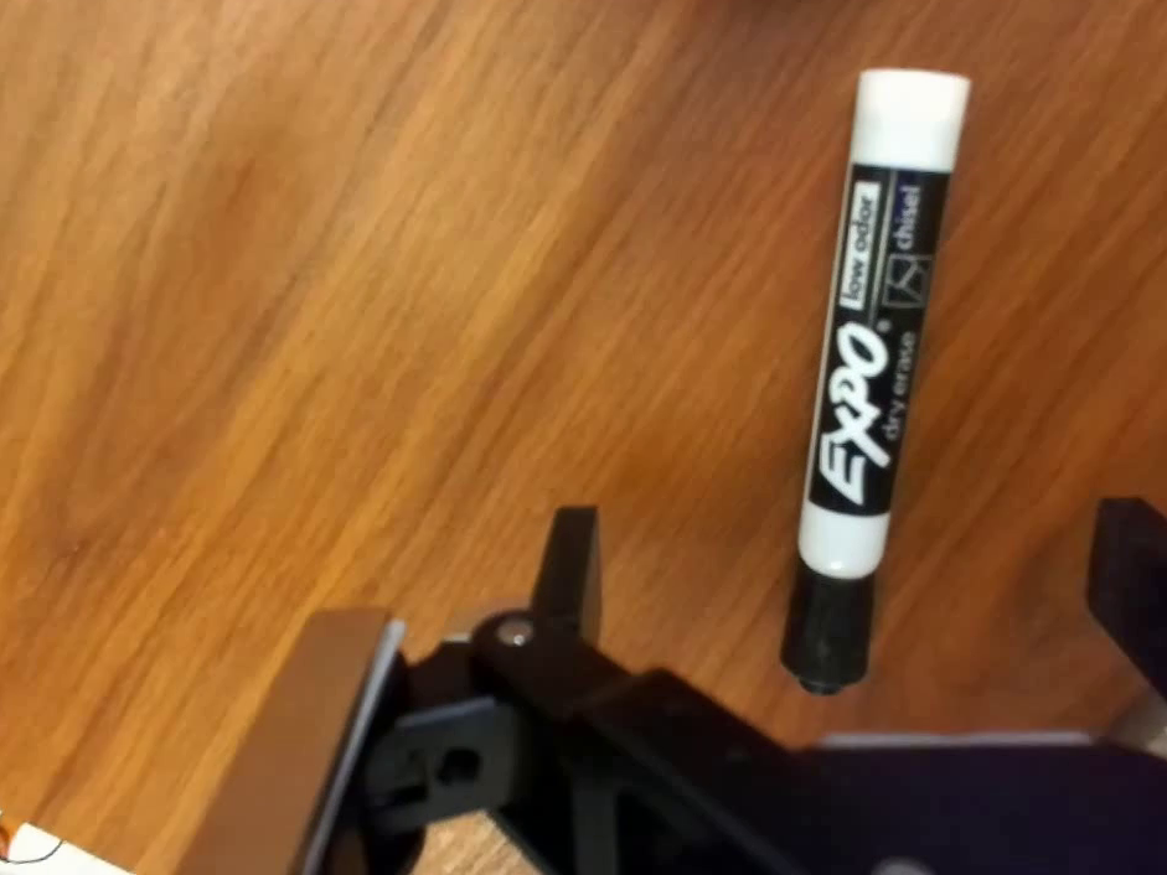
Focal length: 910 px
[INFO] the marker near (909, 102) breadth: 17 mm.
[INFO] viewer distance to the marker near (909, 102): 152 mm.
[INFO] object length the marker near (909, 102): 119 mm.
